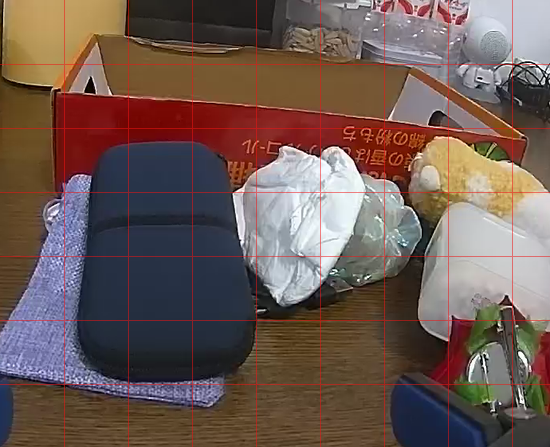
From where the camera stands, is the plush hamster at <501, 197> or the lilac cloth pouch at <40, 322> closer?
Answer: The lilac cloth pouch.
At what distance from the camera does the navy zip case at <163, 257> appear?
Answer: Approx. 25.3 centimetres.
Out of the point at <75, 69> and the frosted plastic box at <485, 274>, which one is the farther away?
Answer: The point at <75, 69>.
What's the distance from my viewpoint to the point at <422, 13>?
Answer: Approx. 84.0 centimetres.
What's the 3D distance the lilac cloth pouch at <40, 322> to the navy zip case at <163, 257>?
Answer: Approx. 6.2 centimetres.
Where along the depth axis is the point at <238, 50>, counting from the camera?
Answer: Approx. 56.3 centimetres.
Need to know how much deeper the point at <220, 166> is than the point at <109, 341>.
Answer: Approx. 9.0 centimetres.
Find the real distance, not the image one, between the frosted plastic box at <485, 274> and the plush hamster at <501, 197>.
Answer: Approx. 12.0 centimetres.
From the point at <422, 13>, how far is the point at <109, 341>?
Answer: Approx. 77.1 centimetres.
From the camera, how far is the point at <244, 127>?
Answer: Approx. 36.2 centimetres.
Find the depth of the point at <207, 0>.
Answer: Approx. 72.1 centimetres.
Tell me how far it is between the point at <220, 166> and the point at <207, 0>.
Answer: Approx. 48.6 centimetres.
